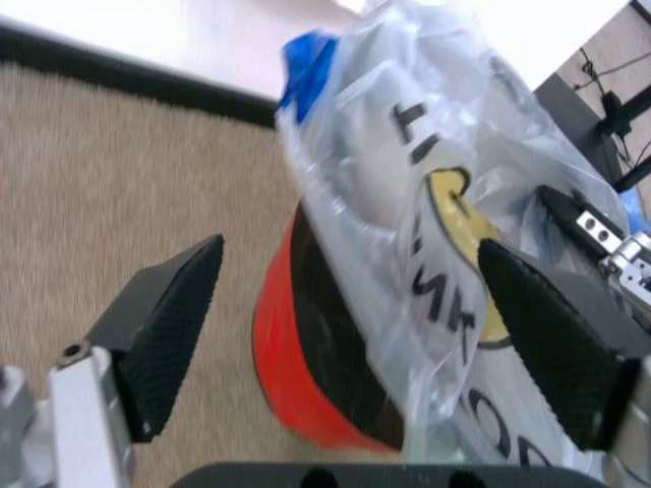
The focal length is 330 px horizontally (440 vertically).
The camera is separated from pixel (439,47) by 19.3 centimetres.
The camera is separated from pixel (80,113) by 43.6 centimetres.
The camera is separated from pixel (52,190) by 39.3 centimetres.
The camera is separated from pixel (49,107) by 42.0 centimetres.
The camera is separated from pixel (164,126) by 48.7 centimetres.
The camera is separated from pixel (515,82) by 25.5 centimetres.
